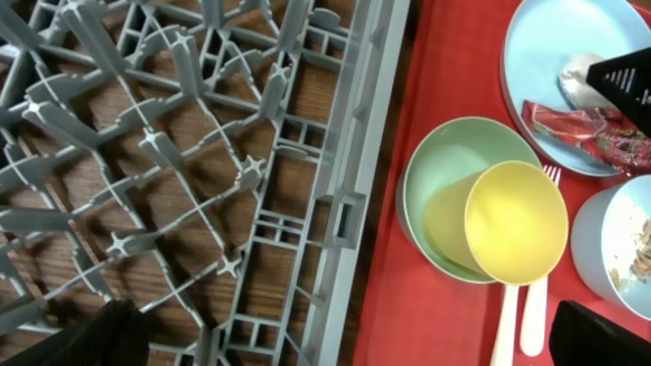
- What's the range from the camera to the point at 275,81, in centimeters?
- roughly 23.3 cm
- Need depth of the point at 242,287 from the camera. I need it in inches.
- roughly 11.7 in
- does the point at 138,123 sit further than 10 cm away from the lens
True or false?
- true
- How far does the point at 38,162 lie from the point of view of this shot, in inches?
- roughly 10.2 in
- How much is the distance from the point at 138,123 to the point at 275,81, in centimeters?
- roughly 11.5 cm
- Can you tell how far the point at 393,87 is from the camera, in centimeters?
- roughly 33.9 cm
